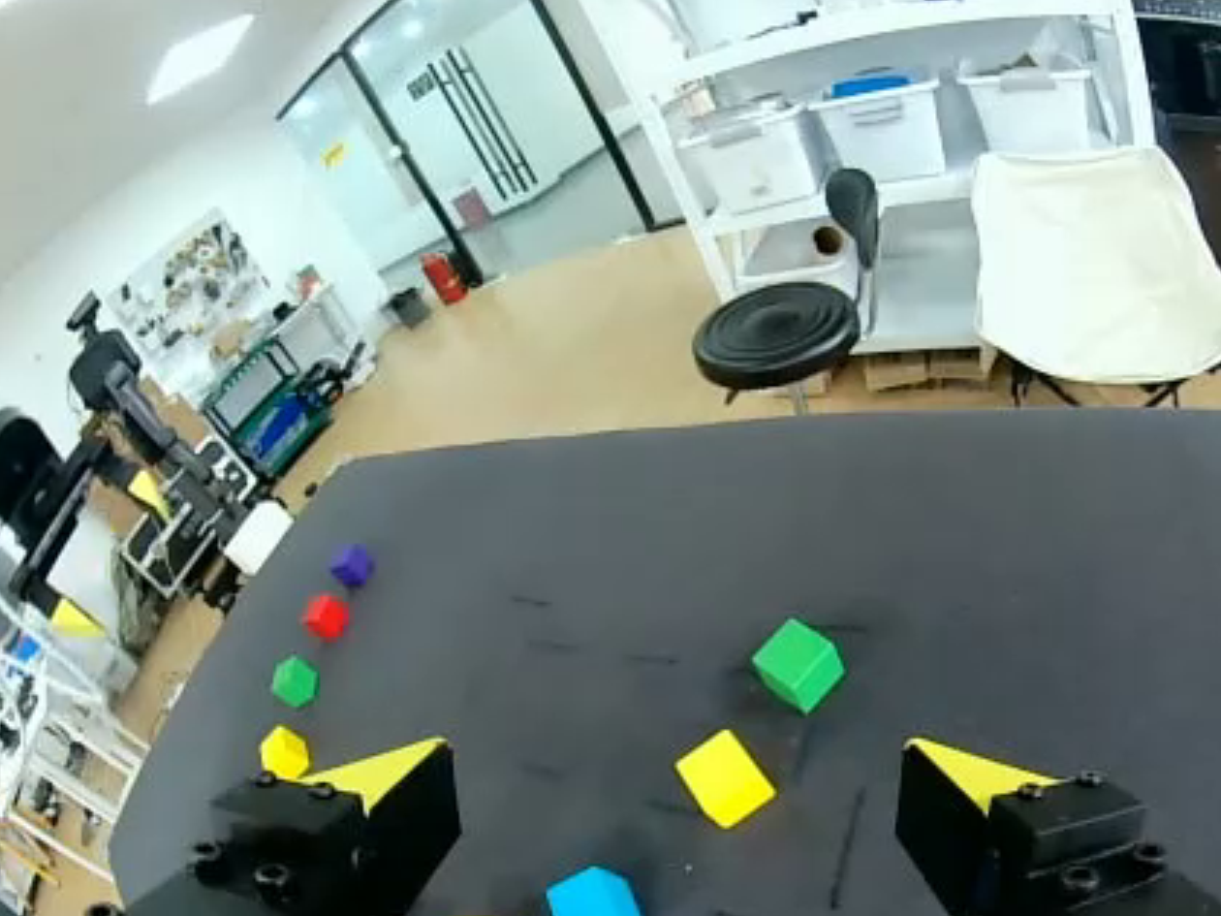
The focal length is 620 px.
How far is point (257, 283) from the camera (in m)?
3.637
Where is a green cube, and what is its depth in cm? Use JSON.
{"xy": [800, 664], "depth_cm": 28.3}
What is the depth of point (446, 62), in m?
2.860
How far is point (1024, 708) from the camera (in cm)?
24.9
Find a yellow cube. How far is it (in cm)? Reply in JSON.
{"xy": [722, 774], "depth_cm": 25.8}
